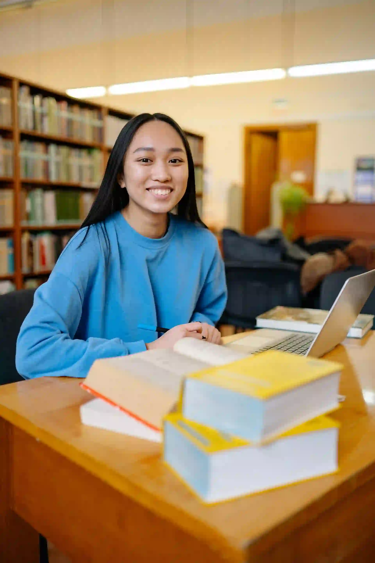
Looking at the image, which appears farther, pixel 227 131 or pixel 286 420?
pixel 227 131

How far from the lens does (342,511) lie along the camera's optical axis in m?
0.66

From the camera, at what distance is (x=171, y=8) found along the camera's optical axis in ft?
21.9

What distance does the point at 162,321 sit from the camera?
4.52 feet

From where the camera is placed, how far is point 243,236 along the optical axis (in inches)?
150

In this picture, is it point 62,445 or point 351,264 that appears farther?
point 351,264

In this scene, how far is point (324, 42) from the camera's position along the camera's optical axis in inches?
270

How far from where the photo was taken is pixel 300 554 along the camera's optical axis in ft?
1.96

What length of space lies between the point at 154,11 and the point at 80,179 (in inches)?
141

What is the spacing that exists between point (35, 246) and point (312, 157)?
6.26 metres

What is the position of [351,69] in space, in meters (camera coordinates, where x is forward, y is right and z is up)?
(5.14, 1.62, 2.09)

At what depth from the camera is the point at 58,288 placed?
1102 mm

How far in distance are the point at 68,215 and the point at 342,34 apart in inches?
187

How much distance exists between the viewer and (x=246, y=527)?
521mm

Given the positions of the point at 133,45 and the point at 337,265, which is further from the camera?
the point at 133,45

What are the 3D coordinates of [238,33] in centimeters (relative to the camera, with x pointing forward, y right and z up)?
(705, 69, 335)

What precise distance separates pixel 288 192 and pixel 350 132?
1904 mm

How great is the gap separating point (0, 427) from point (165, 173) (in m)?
0.68

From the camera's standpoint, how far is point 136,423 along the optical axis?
28.3 inches

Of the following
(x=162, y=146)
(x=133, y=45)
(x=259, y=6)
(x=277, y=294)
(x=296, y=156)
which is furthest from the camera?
(x=296, y=156)

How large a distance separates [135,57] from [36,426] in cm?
780

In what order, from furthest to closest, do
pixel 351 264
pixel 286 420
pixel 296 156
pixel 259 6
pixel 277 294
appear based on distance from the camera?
pixel 296 156 → pixel 259 6 → pixel 351 264 → pixel 277 294 → pixel 286 420

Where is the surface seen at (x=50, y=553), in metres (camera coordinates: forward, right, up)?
(1.45, -0.38, -0.76)
